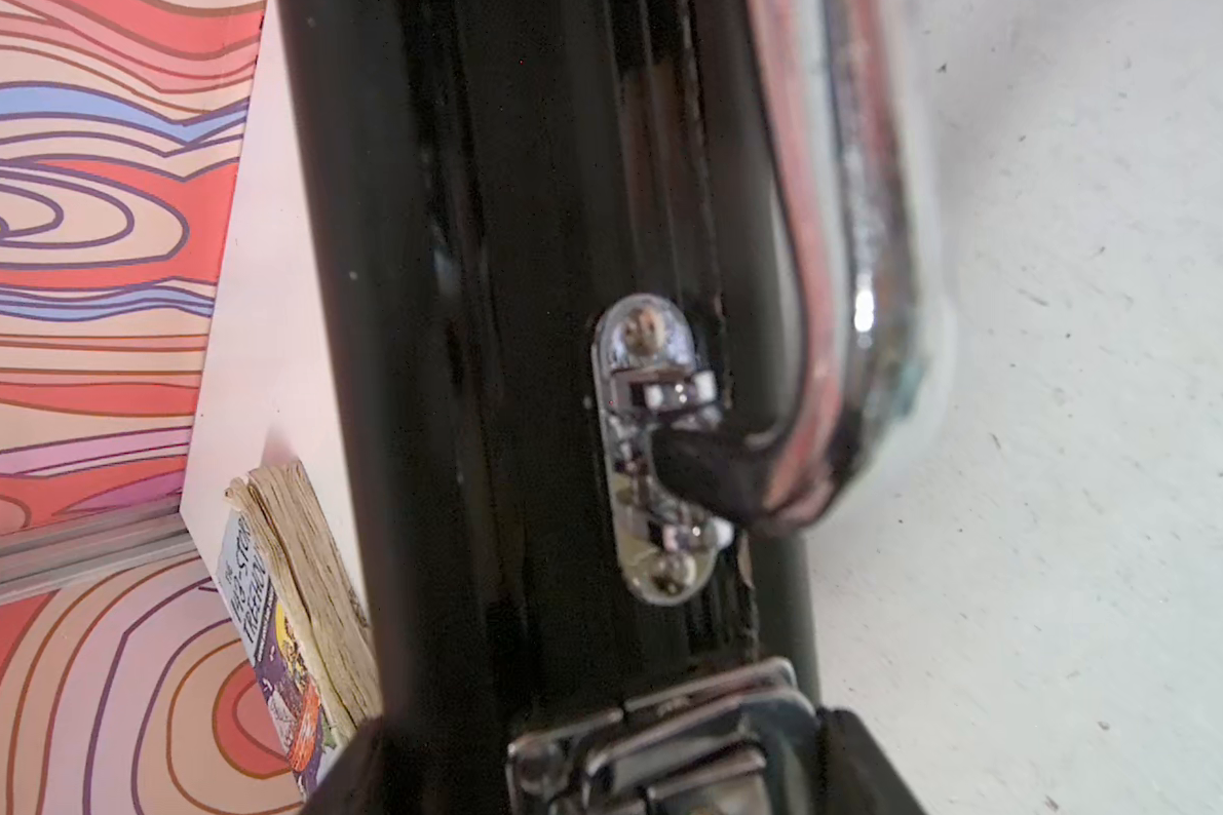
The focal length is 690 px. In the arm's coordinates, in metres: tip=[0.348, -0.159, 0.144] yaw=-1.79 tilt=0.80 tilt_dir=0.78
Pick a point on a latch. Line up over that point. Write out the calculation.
Latch: pixel (665, 798)
Where the gripper would land: (583, 765)
Gap right in the image ~ 0.020 m
Gap up in the image ~ 0.008 m (measured parallel to the ground, though from here the point appears below the landing spot)
Image right, in the arm's axes = (cos(yaw), sin(yaw)) = (cos(-1.79), sin(-1.79)) = (-0.217, -0.976)
Image up, in the arm's axes = (-sin(yaw), cos(yaw)) = (0.976, -0.217)
Move = gap right * image right + gap up * image up = 0.020 * (-0.217, -0.976) + 0.008 * (0.976, -0.217) = (0.003, -0.021) m
Target = tip + move = (0.348, -0.159) + (0.003, -0.021) = (0.351, -0.180) m
Length of the move = sqrt(0.003**2 + (-0.021)**2) = 0.021 m
Lined up already (within 0.02 m)? 0.021 >= 0.02, so no
